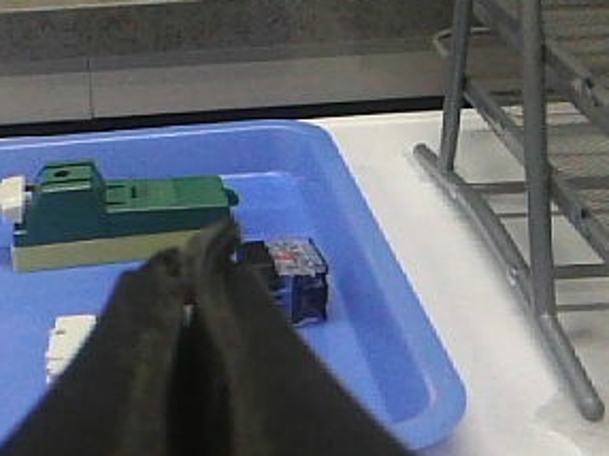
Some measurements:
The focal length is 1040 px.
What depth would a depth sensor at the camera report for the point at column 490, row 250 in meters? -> approximately 0.561 meters
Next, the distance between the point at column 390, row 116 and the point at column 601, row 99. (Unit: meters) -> approximately 0.349 meters
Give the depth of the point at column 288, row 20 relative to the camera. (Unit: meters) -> approximately 0.725 meters
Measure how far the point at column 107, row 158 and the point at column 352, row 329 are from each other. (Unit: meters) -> approximately 0.224 meters
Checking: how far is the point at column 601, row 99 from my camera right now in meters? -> approximately 0.416 meters
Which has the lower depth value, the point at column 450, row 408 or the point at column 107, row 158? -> the point at column 450, row 408
